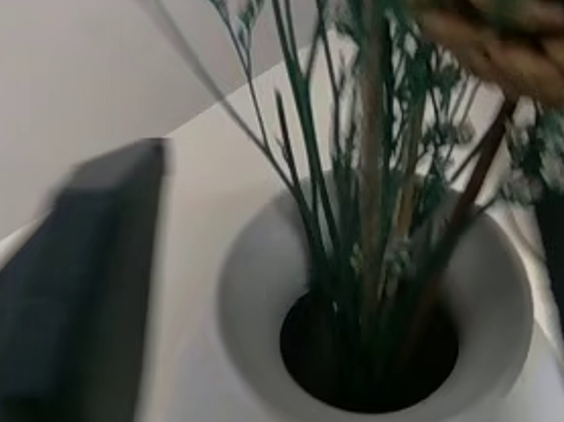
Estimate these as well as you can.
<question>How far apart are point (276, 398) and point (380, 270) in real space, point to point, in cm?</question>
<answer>That's roughly 2.3 cm.</answer>
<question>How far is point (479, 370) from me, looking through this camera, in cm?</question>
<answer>Estimated at 11.5 cm.</answer>
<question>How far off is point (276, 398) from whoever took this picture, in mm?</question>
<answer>It's roughly 115 mm from the lens.</answer>
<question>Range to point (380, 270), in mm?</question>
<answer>118 mm, roughly.</answer>
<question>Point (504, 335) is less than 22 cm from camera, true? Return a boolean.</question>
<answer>True</answer>
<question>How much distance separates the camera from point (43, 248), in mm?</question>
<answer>That's 77 mm.</answer>
